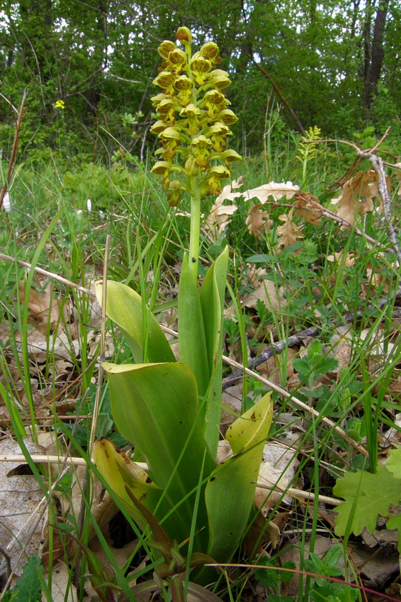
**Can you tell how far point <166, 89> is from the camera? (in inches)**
Maybe 13.8 in.

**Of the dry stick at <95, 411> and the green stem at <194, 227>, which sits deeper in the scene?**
Looks like the green stem.

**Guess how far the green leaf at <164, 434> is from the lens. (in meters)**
0.275 m from the camera.

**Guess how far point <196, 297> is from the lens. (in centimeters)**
Looks like 30.8 cm.

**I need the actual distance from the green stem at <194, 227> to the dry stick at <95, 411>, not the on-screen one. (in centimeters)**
I get 13.4 cm.

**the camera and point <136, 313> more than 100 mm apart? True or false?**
True.

